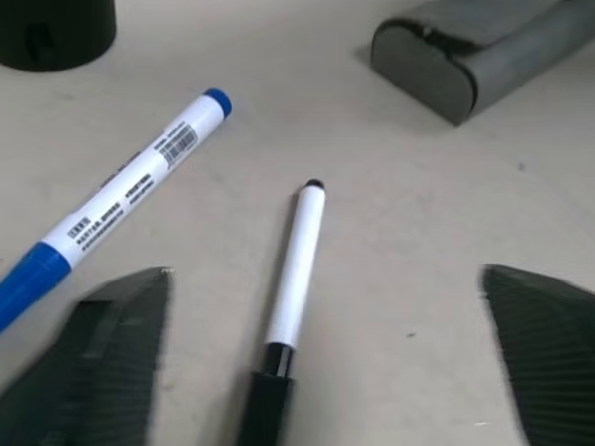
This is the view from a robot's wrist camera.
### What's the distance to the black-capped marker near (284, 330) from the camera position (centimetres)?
15 centimetres.

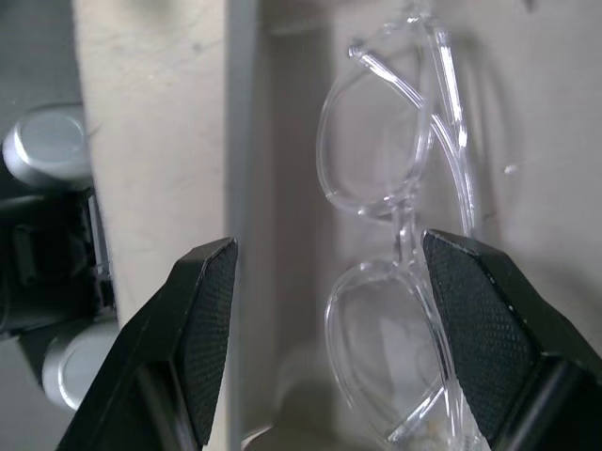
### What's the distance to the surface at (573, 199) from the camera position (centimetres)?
10 centimetres.

